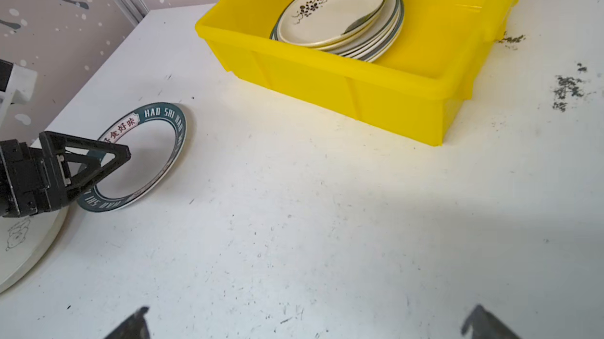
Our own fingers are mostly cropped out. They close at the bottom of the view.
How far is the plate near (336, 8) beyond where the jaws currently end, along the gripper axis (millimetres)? 440 millimetres more.
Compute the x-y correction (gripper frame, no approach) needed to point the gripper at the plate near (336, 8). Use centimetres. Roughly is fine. Move 4 centimetres to the right and 4 centimetres up.
